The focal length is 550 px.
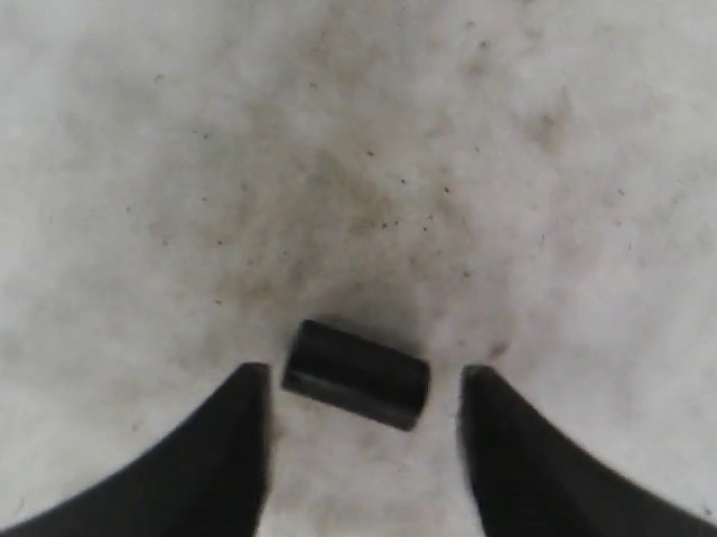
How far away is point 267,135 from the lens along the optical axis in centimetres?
13.9

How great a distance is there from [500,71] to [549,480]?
0.317 ft

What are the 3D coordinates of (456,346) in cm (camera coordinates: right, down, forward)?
(2.6, 2.7, 14.6)

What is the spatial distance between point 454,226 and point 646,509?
0.276ft

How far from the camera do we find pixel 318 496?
5.91 inches

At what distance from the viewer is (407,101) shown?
0.14 metres

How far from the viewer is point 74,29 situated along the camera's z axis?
0.14 m

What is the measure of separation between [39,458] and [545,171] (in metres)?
0.15

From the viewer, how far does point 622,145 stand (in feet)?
0.46

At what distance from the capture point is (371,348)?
0.446ft

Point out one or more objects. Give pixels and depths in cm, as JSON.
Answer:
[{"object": "sleeve", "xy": [355, 371], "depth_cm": 13.2}]

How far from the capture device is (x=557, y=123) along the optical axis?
14.0 centimetres

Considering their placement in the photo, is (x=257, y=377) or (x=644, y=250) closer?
(x=257, y=377)

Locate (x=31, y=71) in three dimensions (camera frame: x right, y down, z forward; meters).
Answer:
(-0.079, -0.042, 0.136)

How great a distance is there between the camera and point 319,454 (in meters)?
0.15

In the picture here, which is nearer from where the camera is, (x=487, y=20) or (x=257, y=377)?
(x=257, y=377)

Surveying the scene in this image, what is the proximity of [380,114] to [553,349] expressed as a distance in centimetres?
7.7
